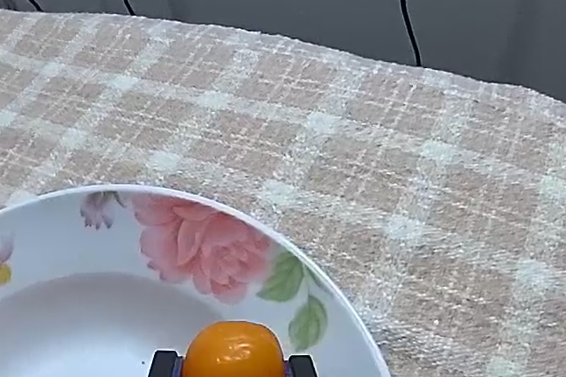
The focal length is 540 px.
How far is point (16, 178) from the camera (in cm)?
22.7
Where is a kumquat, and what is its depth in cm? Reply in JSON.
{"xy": [234, 373], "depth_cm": 10.9}
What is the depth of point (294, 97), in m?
0.222
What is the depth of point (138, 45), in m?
0.262
